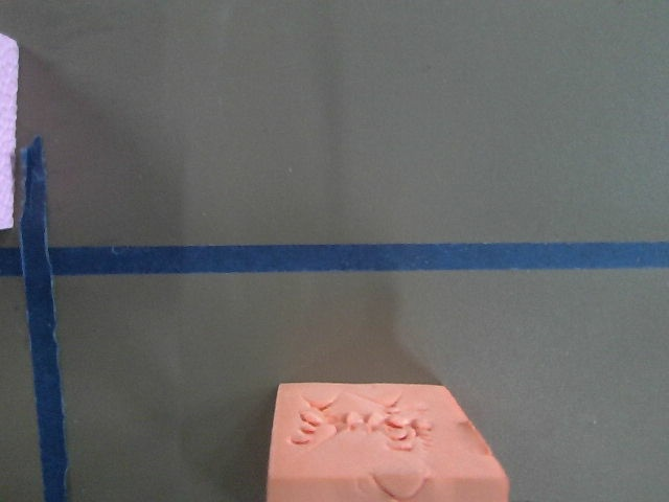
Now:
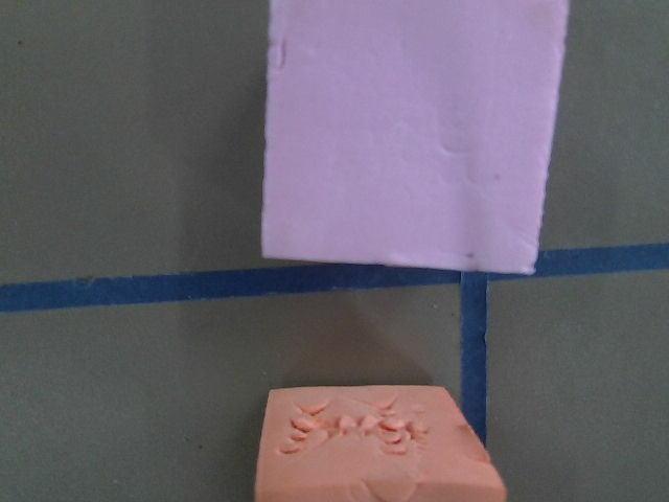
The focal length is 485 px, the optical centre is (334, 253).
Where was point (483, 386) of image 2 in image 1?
[56, 386]
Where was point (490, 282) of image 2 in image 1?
[54, 277]
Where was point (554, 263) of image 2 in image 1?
[122, 260]
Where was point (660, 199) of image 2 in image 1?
[232, 199]
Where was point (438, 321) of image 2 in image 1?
[1, 315]
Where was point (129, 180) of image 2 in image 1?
out of view
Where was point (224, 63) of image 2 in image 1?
out of view
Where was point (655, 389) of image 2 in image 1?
[249, 400]
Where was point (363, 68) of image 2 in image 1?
out of view
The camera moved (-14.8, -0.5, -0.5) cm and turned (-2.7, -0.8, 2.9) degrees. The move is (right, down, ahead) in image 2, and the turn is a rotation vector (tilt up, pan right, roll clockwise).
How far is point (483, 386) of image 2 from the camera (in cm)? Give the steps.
Same point in image 1: (56, 386)
Lens distortion: small
With the camera's turn undone = (56, 386) rotated by (2.7, 0.8, -2.9) degrees = (75, 374)
Disparity in x = 75 - 483 = -408 px
Pixels from centre = 75 - 334 = -259 px
Depth = (focal length · move right - pixels from centre · move ahead) / disparity = (485 · (-14.8) - (-259) · (-0.5)) / (-408) = (-7178 - 129.5) / (-408) = -7307.5 / (-408) = 17.9 cm
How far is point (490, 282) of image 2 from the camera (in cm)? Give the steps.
Same point in image 1: (54, 277)
Lens distortion: small
With the camera's turn undone = (54, 277) rotated by (2.7, 0.8, -2.9) degrees = (64, 268)
Disparity in x = 64 - 490 = -426 px
Pixels from centre = 64 - 334 = -270 px
Depth = (focal length · move right - pixels from centre · move ahead) / disparity = (485 · (-14.8) - (-270) · (-0.5)) / (-426) = (-7178 - 135) / (-426) = -7313 / (-426) = 17.2 cm
